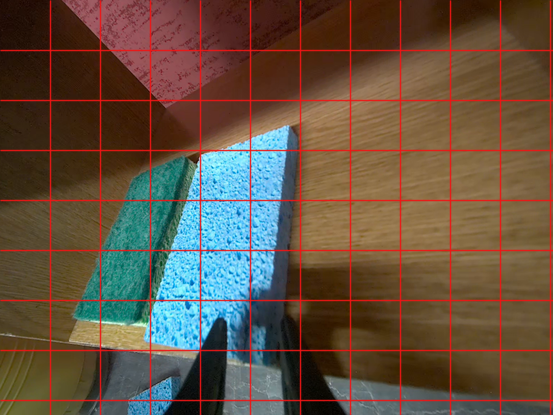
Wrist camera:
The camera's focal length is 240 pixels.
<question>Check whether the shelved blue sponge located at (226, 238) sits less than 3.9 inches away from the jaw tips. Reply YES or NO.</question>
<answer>YES</answer>
